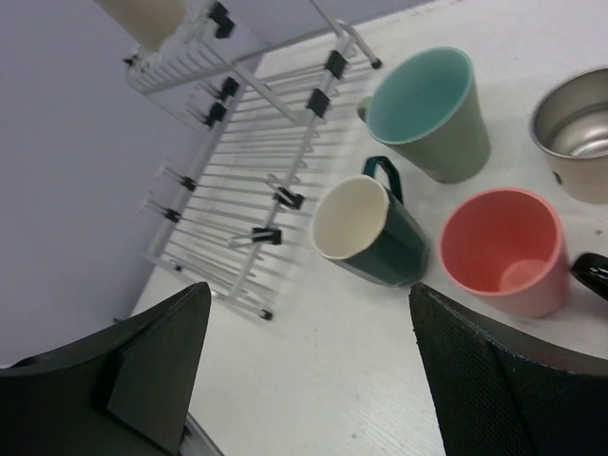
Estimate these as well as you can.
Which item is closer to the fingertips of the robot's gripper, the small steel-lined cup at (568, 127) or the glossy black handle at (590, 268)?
glossy black handle
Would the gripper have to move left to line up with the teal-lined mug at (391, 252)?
No.
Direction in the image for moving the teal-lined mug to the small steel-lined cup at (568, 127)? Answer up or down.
up
